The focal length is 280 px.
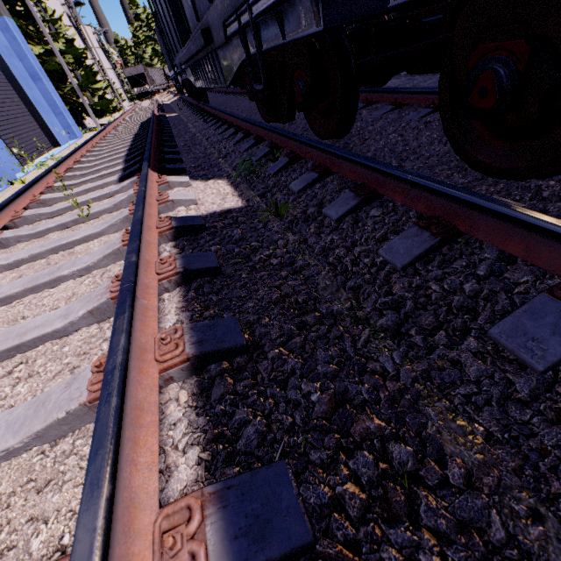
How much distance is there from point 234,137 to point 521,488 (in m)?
6.23

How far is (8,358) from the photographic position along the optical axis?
5.82 ft

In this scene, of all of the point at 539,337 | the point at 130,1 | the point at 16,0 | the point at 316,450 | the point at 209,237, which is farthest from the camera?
the point at 130,1

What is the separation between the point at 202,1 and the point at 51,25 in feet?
92.3

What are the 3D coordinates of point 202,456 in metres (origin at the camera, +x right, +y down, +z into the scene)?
(-0.28, 0.65, 1.03)

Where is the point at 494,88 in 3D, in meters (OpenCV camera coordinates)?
(0.99, -0.88, 1.29)

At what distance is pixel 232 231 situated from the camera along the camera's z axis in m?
2.53

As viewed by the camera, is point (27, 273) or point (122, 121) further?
point (122, 121)

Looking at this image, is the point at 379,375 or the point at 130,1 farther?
the point at 130,1

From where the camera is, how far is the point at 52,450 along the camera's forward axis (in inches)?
48.3

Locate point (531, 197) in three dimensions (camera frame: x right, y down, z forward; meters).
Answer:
(1.59, -0.53, 1.78)

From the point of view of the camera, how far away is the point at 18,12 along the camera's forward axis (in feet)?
52.7

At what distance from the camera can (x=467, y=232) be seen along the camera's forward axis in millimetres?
1587

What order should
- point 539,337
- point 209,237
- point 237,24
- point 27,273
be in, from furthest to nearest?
point 237,24, point 27,273, point 209,237, point 539,337

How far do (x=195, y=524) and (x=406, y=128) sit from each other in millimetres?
4156

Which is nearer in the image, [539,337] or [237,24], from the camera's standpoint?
[539,337]

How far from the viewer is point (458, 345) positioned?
1.23 meters

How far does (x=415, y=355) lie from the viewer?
1.27 meters

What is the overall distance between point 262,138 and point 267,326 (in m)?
4.06

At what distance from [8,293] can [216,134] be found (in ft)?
18.4

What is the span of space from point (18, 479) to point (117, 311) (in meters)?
0.75

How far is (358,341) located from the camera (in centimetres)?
139

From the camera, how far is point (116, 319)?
4.23 feet
